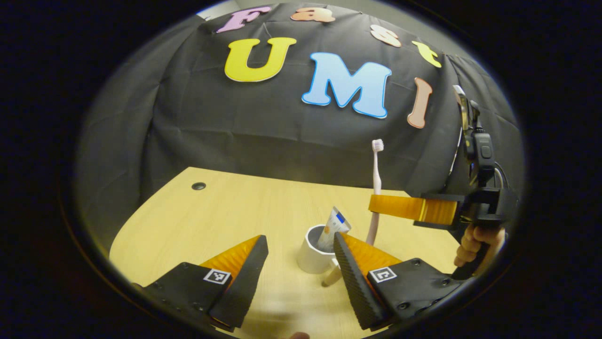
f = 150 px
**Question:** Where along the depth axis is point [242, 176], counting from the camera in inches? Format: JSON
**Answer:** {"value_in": 24.5}

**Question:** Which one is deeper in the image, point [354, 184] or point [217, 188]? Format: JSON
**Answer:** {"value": "point [354, 184]"}

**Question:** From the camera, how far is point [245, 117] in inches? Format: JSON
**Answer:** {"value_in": 23.0}

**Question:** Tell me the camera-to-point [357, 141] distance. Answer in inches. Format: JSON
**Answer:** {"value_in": 25.6}

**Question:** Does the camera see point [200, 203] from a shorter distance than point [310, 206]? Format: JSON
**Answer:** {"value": true}

